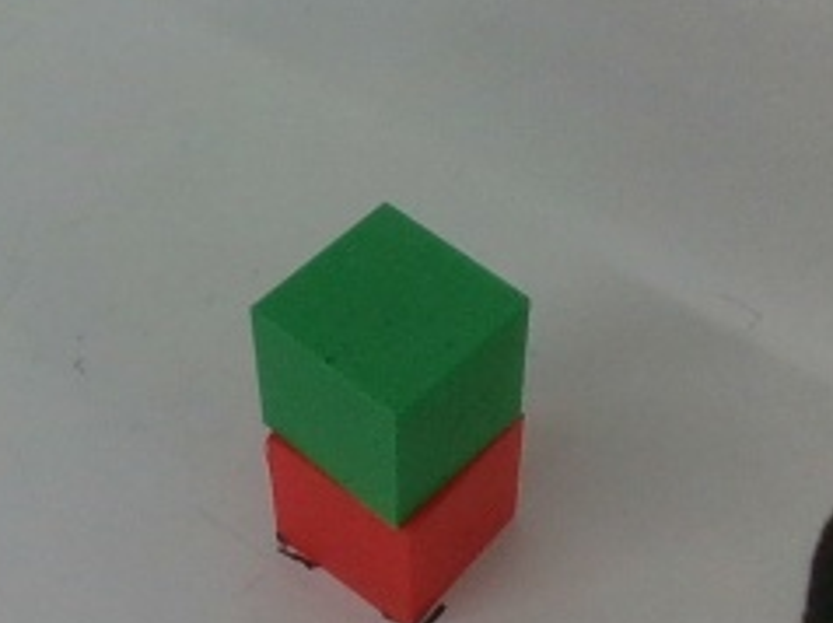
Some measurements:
What does the green cube measure across?
around 6.8cm
The green cube is how far from the camera?
around 38.6cm
